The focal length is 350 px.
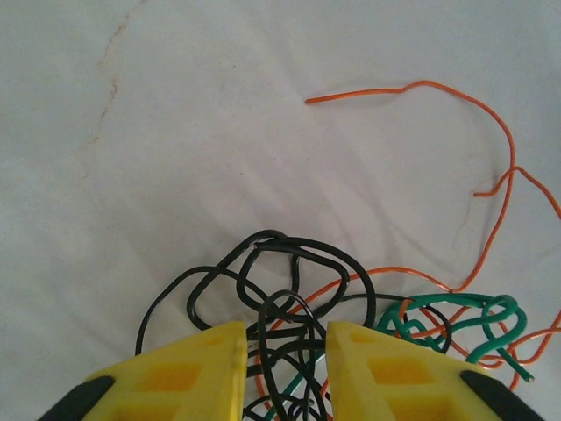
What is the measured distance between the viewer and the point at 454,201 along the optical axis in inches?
6.52

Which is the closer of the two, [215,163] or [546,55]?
[215,163]

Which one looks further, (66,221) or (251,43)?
(251,43)

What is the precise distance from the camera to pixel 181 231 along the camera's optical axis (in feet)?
0.40

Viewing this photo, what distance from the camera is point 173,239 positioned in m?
0.12

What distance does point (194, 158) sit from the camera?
124 mm

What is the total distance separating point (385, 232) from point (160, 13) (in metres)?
0.12

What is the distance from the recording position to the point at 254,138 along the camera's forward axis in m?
0.13

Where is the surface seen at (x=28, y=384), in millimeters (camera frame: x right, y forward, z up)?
(-77, 105, -53)

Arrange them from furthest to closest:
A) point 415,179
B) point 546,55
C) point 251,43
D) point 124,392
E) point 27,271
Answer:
1. point 546,55
2. point 415,179
3. point 251,43
4. point 27,271
5. point 124,392

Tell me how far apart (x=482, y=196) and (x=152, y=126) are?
0.16 metres

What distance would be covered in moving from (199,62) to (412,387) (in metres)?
0.12

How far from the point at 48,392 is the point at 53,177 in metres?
0.07

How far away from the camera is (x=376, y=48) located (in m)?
0.15

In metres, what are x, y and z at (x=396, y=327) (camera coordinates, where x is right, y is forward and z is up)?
(0.049, 0.145, -0.050)

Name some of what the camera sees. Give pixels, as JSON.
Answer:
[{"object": "green wire", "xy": [457, 303]}]

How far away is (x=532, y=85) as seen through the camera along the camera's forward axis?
187 millimetres

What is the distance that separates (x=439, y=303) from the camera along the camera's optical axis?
16.1cm
